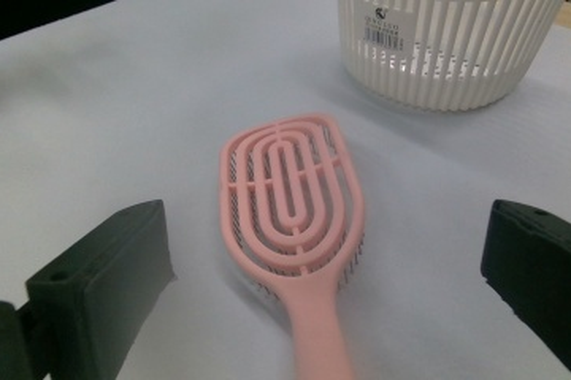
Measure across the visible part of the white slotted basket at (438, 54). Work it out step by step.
True size ≈ 13.4 cm
Edge pixels: (343, 55), (535, 55)
Size in the image = 535 − 343 = 192 px
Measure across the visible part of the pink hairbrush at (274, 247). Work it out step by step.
True size ≈ 6.1 cm
Edge pixels: (229, 247), (359, 247)
Size in the image = 359 − 229 = 130 px
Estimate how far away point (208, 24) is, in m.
0.40
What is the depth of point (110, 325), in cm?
6.4
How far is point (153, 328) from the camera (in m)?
0.18
